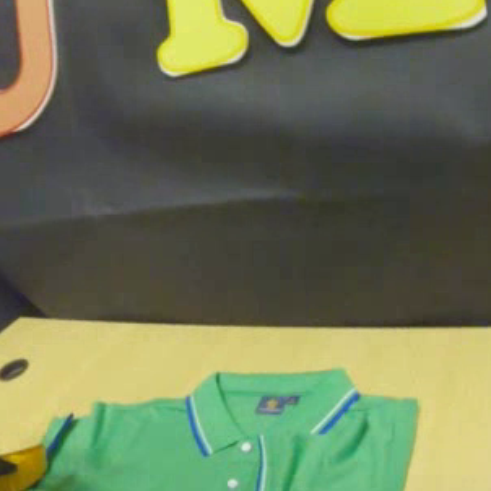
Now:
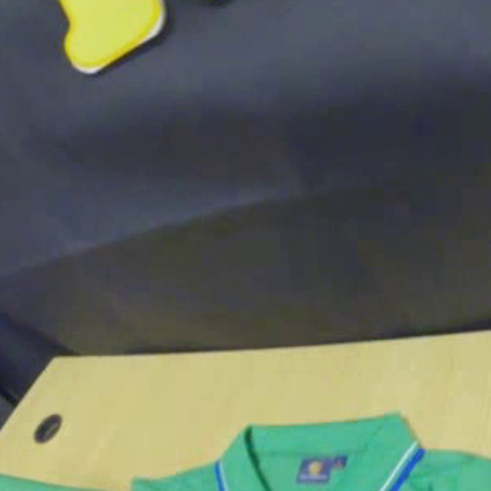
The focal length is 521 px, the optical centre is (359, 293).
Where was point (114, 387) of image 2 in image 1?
[84, 342]
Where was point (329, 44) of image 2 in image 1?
[355, 98]
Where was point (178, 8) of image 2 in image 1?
[257, 47]
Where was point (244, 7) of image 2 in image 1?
[305, 58]
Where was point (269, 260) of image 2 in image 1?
[258, 246]
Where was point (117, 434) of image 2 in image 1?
[85, 376]
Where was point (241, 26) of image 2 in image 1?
[297, 71]
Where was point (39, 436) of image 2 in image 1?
[3, 375]
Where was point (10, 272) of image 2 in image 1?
[17, 226]
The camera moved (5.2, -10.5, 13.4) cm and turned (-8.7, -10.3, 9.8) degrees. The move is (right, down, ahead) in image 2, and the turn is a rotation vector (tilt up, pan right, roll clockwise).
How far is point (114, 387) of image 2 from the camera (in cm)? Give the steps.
Match in image 1: (84, 342)
Lens distortion: too large to triangulate
Estimated depth ≈ 59.1 cm
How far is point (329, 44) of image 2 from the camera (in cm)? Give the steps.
Match in image 1: (355, 98)
Lens distortion: too large to triangulate
Estimated depth ≈ 28.4 cm
